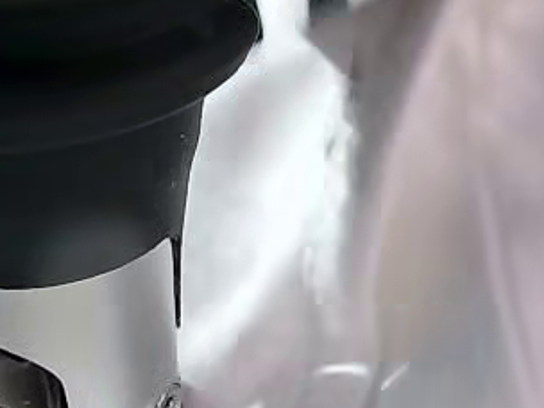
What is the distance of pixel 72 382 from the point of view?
0.08 meters

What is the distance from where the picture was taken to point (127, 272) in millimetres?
72

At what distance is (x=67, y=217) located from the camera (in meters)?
0.06

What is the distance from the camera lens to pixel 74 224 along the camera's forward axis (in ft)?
0.21

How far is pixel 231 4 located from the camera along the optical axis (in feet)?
0.21

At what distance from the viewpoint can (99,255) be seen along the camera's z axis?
6.8cm

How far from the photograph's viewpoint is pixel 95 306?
0.07 m

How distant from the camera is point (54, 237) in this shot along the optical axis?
0.06 m

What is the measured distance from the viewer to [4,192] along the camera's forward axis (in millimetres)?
59
